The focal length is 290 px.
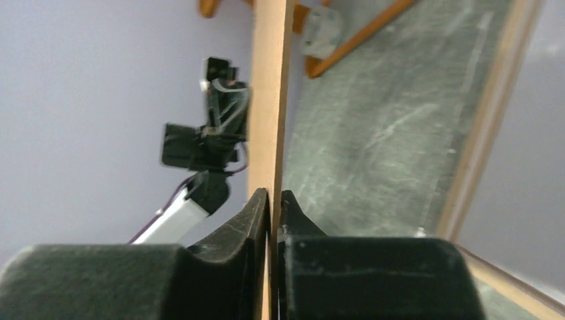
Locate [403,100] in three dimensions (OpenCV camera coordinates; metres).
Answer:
(0.188, -0.095, 0.469)

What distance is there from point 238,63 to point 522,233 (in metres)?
0.676

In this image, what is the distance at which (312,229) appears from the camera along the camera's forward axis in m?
0.091

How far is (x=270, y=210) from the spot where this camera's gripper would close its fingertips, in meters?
0.035

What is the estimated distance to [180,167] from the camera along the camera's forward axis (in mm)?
482

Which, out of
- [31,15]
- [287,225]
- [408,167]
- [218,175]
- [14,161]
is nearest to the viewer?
[287,225]

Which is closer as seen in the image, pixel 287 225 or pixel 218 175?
pixel 287 225

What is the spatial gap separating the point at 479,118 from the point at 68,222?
88.0cm

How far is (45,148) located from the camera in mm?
653

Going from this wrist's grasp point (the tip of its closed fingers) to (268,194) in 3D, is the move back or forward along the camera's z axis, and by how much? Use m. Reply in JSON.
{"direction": "back", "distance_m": 0.019}

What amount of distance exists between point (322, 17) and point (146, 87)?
443mm

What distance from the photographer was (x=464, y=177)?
0.341 meters

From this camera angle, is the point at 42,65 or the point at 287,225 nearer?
the point at 287,225

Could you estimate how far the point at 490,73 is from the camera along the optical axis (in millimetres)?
328

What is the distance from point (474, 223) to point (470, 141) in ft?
0.317

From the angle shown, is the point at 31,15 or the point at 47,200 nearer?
the point at 31,15

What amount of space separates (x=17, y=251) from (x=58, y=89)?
0.406m

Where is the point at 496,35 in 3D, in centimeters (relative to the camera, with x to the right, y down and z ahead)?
(25.1, -14.9, 34.4)

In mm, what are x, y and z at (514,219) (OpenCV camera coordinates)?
(240, 64, 302)

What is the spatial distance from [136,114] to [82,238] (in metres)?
0.349

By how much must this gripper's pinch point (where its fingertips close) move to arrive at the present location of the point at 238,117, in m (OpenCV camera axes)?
(-0.061, -0.075, 0.243)

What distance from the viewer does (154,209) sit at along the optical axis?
0.778m

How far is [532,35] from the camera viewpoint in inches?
12.01

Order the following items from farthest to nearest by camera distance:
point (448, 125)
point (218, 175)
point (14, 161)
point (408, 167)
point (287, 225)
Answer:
1. point (14, 161)
2. point (218, 175)
3. point (408, 167)
4. point (448, 125)
5. point (287, 225)

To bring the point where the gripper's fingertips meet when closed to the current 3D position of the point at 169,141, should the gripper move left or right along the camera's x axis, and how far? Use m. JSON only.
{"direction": "left", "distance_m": 0.183}

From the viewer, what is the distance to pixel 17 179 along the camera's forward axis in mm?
651

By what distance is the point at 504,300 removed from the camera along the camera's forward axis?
12.01 inches
